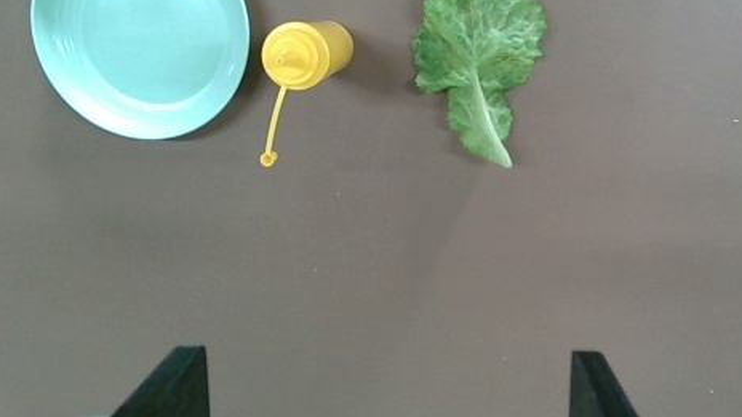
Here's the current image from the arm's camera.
> Would moving the gripper 300 millimeters in its pointing direction leave it still before the green lettuce leaf @ x=480, y=34? Write 1 for yes and 0 for no.
1
> How much should the claw move across and up or down to aim at the yellow squeeze bottle @ x=301, y=53, in mm?
left 78 millimeters and up 88 millimeters
> to point at the green lettuce leaf @ x=480, y=34 how must the gripper move in left right and up down
Measure in mm.
right 54 millimeters and up 108 millimeters
> Tool tip moves 200 millimeters along its heading. Still short of the yellow squeeze bottle @ x=301, y=53 afterwards? Write 1 for yes and 0 for no.
1
